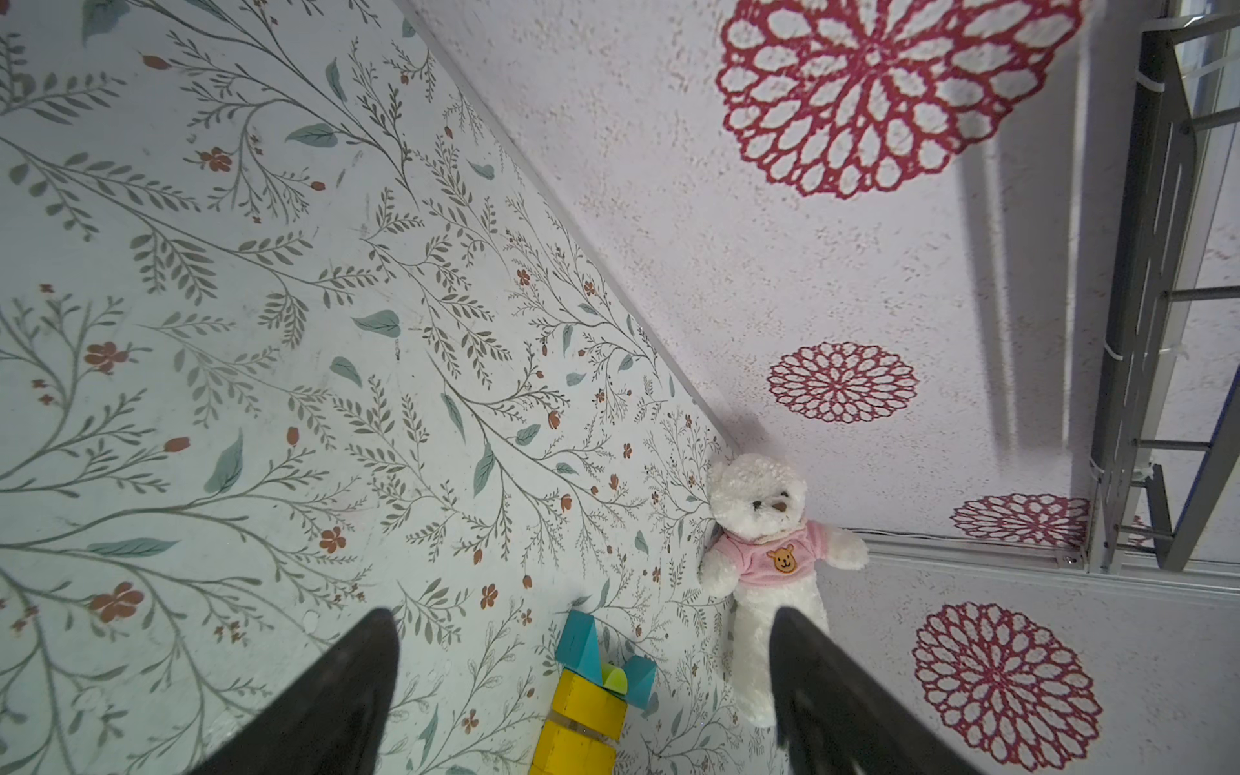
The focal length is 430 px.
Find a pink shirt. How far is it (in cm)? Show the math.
Position in the image: (772, 563)
Edge pixels: (732, 561), (826, 549)
Size in the image = sqrt((826 - 732)^2 + (561 - 549)^2) = 95 px
True size: about 13.3 cm
Distance from the camera = focal length * true size / size in the image = 430 * 13.3 / 95 = 60.2 cm
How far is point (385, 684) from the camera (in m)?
0.088
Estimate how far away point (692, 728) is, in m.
0.522
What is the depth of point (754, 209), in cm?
42.0
